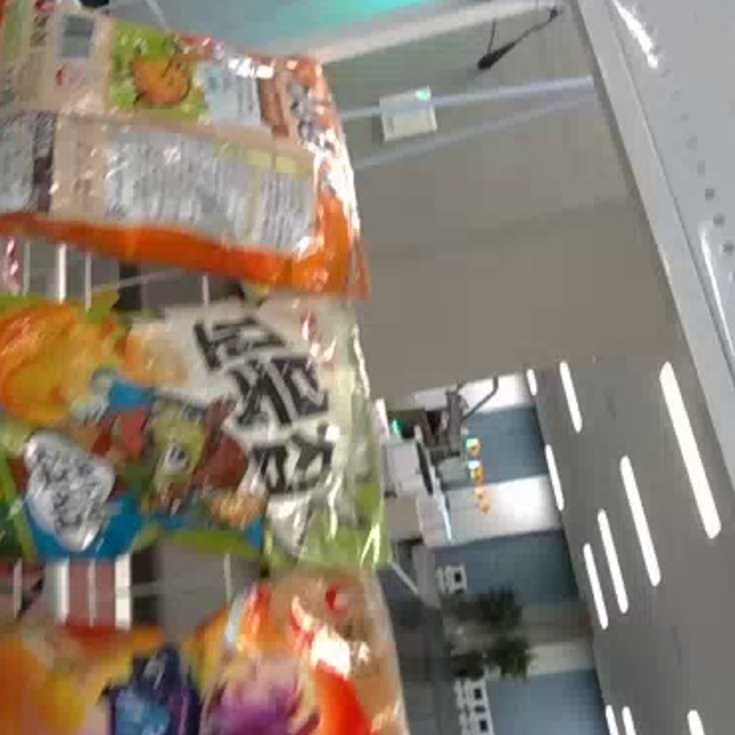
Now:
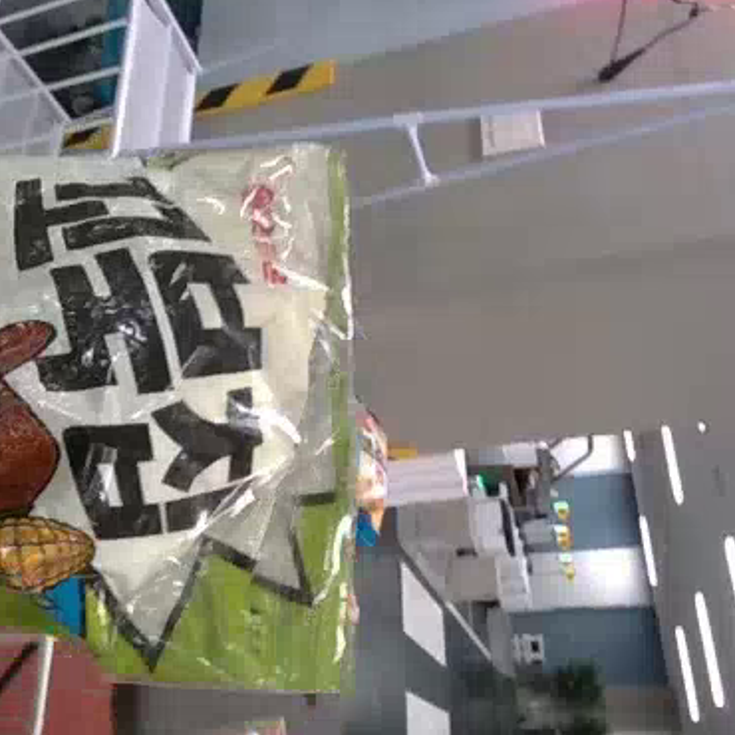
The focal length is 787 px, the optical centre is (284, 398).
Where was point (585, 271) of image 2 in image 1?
[478, 241]
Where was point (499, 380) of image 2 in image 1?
[412, 338]
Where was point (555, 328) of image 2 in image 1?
[457, 290]
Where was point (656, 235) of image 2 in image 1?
[535, 207]
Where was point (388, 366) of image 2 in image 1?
hidden
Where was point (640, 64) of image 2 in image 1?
[513, 56]
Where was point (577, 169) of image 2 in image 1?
[466, 152]
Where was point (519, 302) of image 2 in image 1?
[425, 271]
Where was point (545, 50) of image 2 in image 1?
[431, 44]
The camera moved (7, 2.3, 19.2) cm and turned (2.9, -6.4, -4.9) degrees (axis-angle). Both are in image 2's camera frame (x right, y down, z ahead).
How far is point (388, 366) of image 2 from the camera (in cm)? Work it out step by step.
Same point in image 1: hidden, so can't triangulate
Estimated depth ≈ 169.7 cm
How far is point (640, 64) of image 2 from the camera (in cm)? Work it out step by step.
Same point in image 1: (513, 56)
Lens distortion: small
Without the rotation = (513, 56) rotated by (-2.9, 6.4, 4.9) degrees = (634, 114)
Shift in y = 114 − 64 = 50 px
Pixels from centre = 114 − 398 = -284 px
Depth = (focal length × move down − pixels from centre × move ahead) / shift = (787 × 2.3 − (-284) × 19.2) / 50 = (1810.1 − (-5452.8)) / 50 = 7262.9 / 50 = 145.3 cm
